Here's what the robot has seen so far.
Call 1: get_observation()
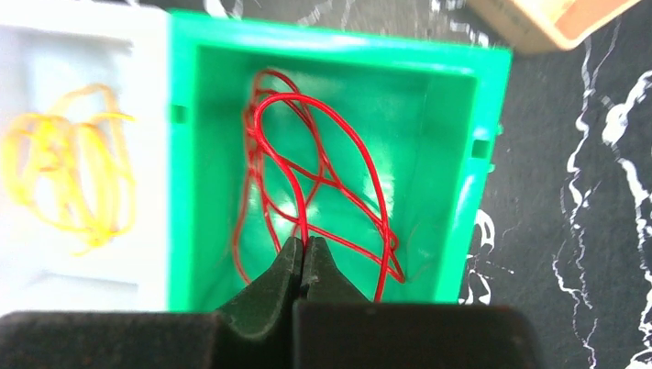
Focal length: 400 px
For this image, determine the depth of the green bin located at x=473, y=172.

0.148m

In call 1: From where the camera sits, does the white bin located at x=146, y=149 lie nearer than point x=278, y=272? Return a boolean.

False

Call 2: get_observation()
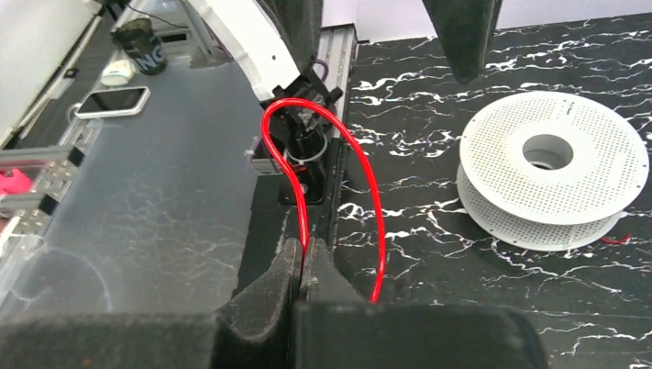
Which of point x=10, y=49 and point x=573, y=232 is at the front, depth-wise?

Point x=573, y=232

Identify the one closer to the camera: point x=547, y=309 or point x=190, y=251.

Point x=547, y=309

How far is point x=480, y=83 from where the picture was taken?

0.648m

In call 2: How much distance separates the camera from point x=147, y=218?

0.639m

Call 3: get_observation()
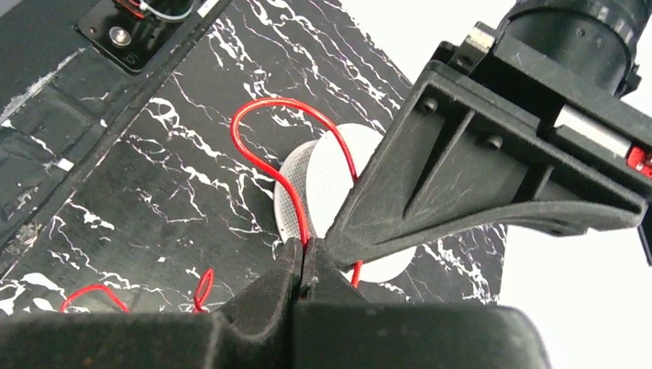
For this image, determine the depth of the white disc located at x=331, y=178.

0.462m

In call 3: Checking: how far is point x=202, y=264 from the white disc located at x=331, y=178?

0.170m

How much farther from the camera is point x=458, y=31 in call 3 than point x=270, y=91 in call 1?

0.474m

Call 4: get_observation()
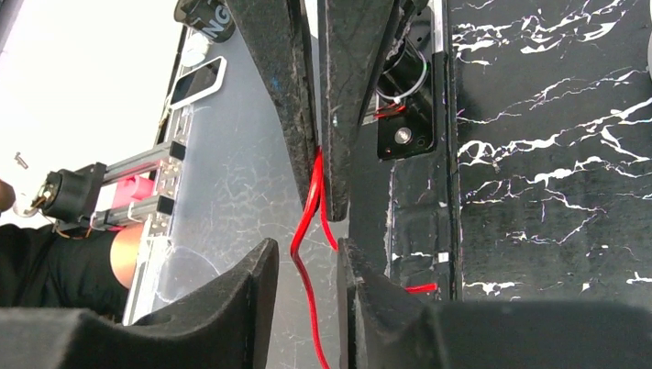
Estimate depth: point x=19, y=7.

1.687m

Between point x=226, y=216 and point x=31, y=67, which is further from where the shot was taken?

Point x=31, y=67

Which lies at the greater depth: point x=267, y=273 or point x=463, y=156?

Point x=463, y=156

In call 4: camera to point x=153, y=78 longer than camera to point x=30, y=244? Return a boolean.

True

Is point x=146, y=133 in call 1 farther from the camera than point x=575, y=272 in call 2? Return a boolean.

False

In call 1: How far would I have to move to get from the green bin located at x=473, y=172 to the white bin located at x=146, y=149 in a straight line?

0.124m

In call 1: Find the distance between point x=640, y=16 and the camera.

0.204m

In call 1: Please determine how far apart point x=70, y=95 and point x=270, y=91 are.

0.113m

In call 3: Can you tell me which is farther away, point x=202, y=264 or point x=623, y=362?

Point x=623, y=362

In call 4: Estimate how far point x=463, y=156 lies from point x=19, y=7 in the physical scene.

2.049m

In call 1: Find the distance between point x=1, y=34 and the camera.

0.198m

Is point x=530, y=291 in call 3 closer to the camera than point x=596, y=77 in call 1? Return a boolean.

False

